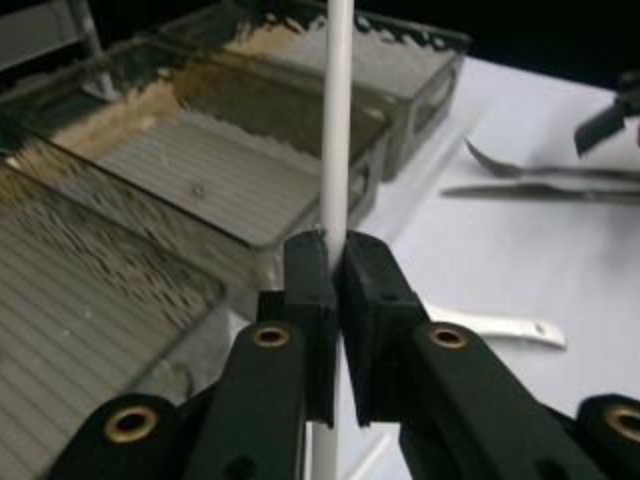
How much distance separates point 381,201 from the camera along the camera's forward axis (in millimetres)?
360

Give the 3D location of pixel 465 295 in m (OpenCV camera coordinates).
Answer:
(0.097, 0.037, 0.299)

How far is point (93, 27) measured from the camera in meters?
1.468

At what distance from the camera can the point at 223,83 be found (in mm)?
383

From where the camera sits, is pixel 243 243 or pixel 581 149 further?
pixel 581 149

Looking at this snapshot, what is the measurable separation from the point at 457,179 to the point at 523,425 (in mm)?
353

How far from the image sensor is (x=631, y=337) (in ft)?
0.928

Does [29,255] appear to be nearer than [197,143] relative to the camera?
Yes

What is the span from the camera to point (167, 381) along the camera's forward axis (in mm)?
183

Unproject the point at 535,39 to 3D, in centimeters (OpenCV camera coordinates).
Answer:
(31.7, -29.8, 65.8)

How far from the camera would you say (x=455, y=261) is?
31.9cm

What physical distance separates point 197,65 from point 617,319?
15.08 inches

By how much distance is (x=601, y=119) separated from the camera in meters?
0.342

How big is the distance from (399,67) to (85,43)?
145.7 centimetres

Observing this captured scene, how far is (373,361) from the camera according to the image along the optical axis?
80mm

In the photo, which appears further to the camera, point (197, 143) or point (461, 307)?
point (197, 143)

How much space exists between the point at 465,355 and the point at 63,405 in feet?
0.788
